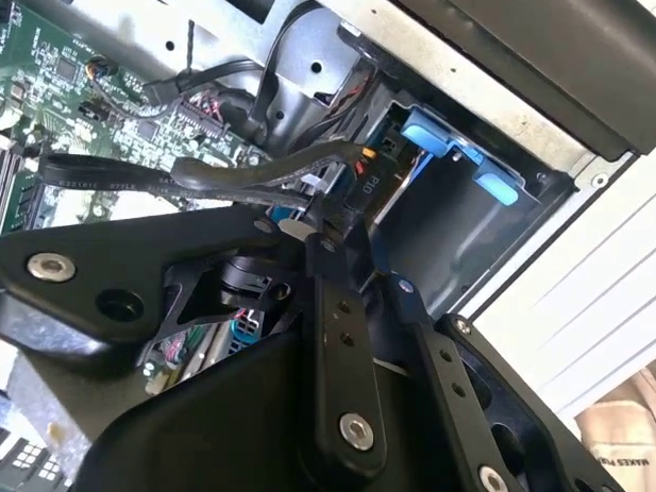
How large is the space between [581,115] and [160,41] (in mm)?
251

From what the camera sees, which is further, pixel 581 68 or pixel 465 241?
pixel 465 241

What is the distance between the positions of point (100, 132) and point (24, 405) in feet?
0.867

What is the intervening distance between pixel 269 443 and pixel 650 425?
0.674 meters

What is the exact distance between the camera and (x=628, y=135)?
0.126 metres

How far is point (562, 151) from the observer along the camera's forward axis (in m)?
0.131

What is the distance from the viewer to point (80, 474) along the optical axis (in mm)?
51

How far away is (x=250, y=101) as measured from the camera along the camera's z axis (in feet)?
0.881

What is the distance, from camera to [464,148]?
16.8cm

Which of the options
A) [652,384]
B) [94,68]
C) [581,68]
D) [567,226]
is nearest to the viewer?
[581,68]

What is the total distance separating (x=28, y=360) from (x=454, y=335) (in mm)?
91

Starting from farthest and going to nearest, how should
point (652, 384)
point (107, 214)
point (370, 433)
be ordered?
1. point (652, 384)
2. point (107, 214)
3. point (370, 433)

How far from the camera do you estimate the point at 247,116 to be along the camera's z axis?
28.4cm

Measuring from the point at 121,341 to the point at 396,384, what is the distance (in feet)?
0.172

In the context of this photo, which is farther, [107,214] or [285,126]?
[107,214]

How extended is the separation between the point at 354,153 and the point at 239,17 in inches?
3.48

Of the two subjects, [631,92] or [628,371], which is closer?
[631,92]

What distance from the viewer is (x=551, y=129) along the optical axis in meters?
0.128

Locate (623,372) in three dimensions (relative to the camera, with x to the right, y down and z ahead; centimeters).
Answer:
(28.2, 12.1, 39.6)

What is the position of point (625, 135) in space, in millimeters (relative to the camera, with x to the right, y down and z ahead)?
(90, -33, 126)

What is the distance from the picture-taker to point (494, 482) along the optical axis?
64mm

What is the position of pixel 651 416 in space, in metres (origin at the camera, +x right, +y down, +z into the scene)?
(0.430, 0.226, 0.553)

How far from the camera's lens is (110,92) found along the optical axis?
27.3 cm
